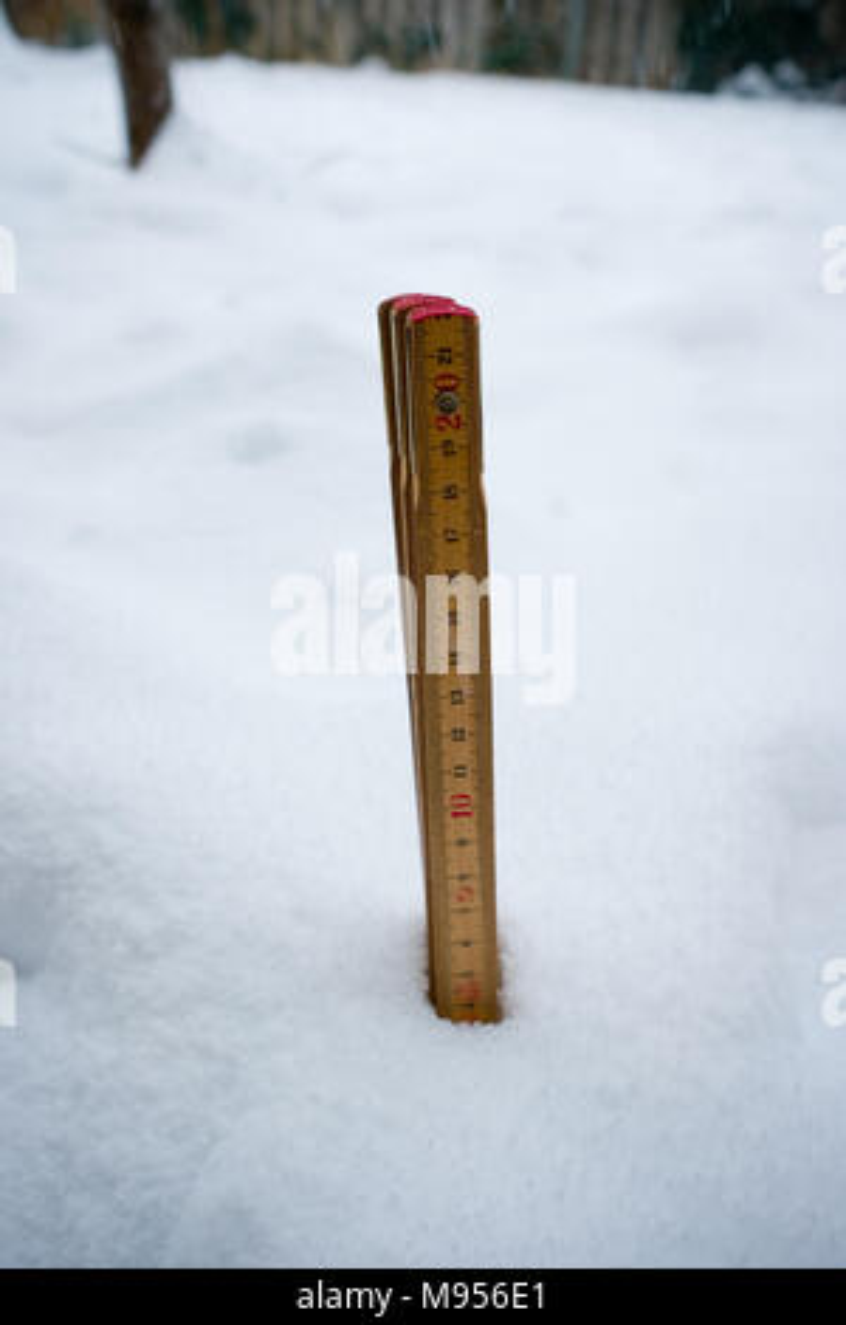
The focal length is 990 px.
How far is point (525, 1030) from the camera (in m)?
0.308
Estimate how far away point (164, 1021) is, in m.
0.299
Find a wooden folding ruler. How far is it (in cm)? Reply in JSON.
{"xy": [446, 635], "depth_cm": 25.2}
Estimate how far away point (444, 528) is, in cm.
23.9
